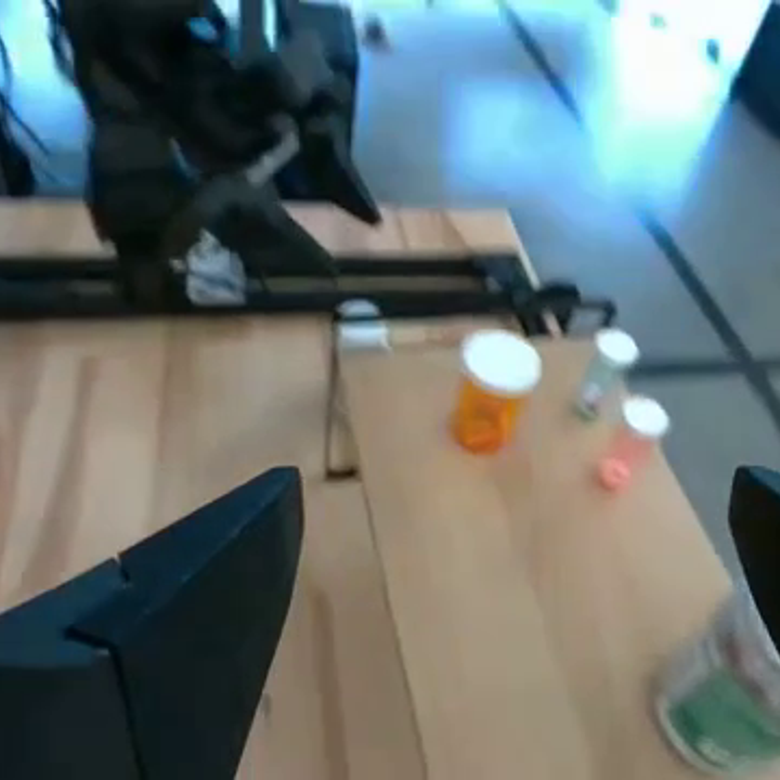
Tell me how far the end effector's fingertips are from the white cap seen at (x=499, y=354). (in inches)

11.6

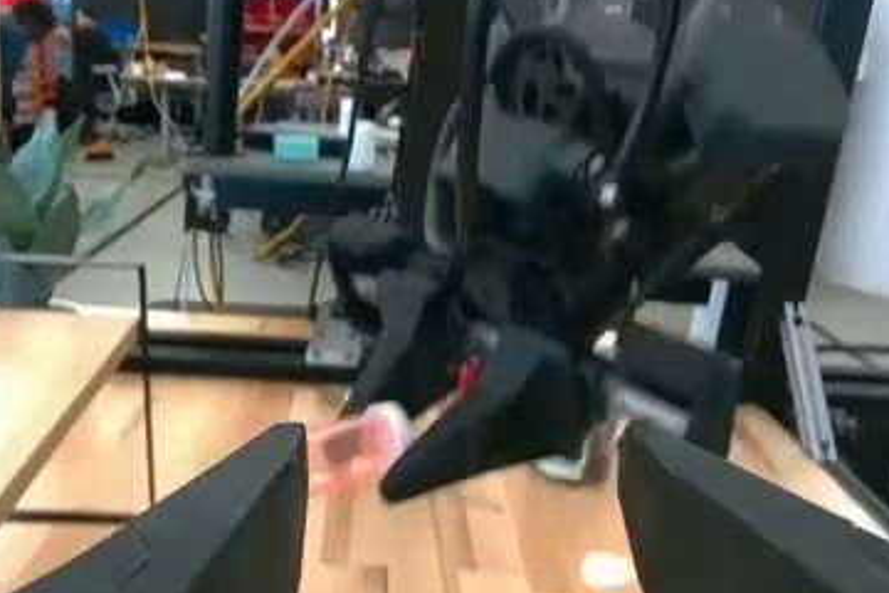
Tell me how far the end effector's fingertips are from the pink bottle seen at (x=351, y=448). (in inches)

5.8

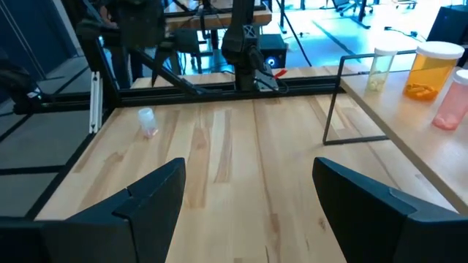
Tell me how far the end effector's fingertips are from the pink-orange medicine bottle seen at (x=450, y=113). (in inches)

10.6

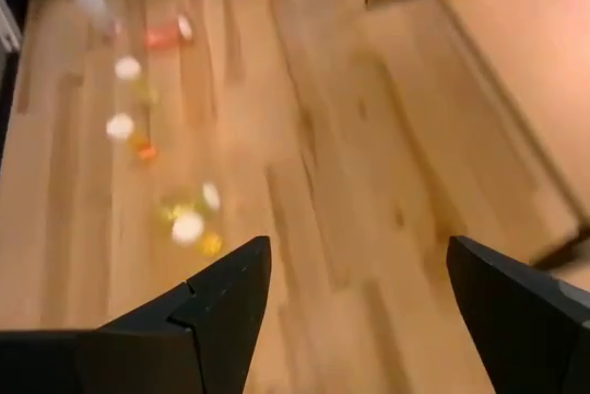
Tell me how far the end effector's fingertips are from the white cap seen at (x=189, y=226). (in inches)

12.5

